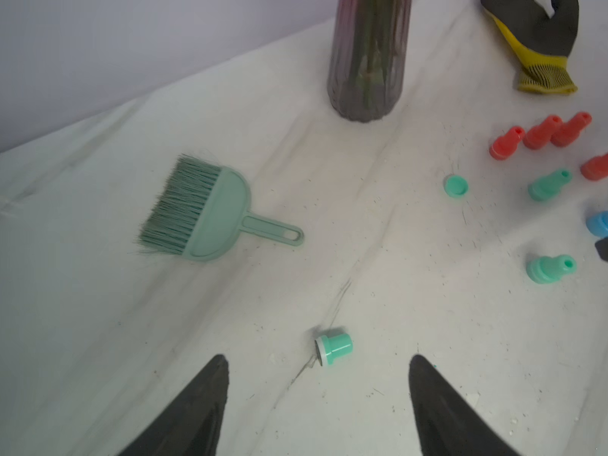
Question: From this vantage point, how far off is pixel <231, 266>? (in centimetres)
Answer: 31.2

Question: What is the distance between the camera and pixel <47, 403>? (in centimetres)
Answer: 28.7

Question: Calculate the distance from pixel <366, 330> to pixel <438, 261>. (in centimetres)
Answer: 11.1

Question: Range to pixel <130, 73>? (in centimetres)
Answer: 40.9

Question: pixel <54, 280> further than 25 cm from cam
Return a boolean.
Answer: true

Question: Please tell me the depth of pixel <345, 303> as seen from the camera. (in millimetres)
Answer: 282

